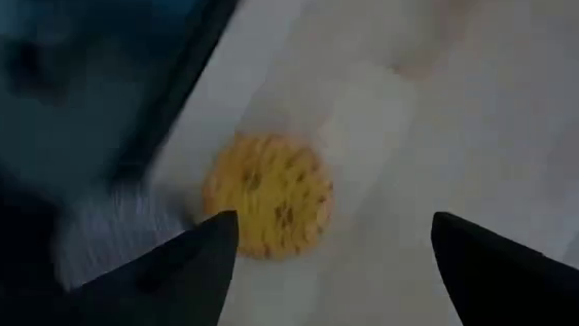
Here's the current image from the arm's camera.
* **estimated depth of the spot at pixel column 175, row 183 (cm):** 19.5
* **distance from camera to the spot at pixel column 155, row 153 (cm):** 19.6
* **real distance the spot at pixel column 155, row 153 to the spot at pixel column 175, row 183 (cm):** 2.1
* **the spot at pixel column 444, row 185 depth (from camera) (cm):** 19.3
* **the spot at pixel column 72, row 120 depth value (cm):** 20.8
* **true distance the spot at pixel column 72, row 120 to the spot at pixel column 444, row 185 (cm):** 22.8
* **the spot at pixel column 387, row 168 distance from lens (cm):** 19.4
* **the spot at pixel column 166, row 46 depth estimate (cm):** 19.9
